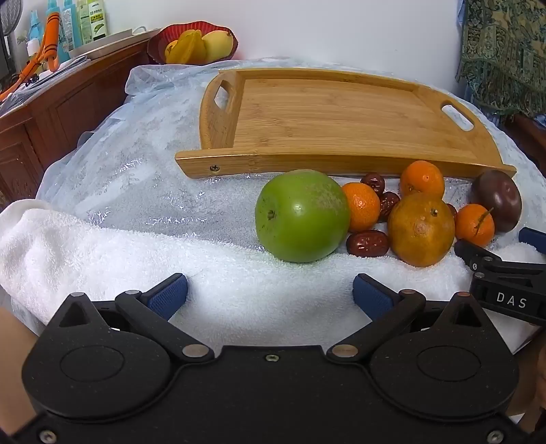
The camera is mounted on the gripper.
depth reading for the wooden tray: 26.9 cm
the green apple physical width: 5.8 cm
less depth (the red bowl vs the green apple): The green apple
range the green apple @ (302, 213) to the wooden tray @ (283, 119): 17.2 cm
